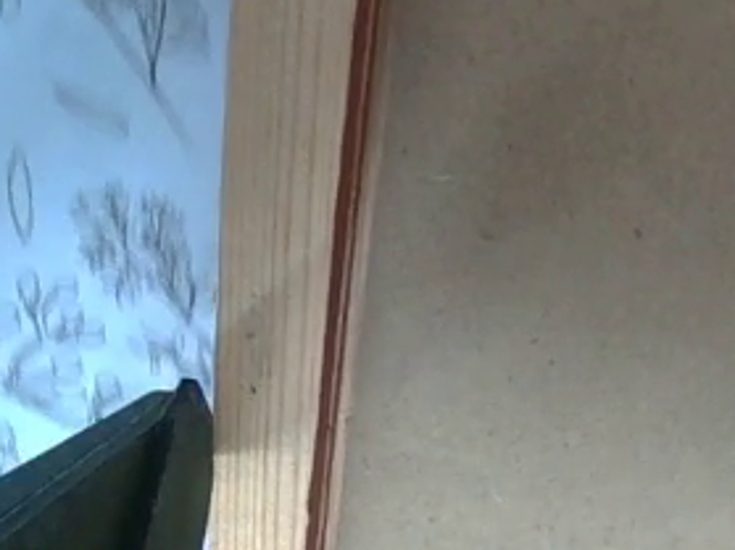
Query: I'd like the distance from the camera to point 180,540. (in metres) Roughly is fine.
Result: approximately 0.14 m
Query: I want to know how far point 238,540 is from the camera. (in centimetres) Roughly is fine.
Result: approximately 17 cm
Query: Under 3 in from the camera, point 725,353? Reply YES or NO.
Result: NO
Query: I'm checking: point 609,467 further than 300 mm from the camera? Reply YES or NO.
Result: NO
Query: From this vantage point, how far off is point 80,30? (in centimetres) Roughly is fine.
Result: approximately 16 cm
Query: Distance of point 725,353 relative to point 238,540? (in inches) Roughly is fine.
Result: approximately 3 in
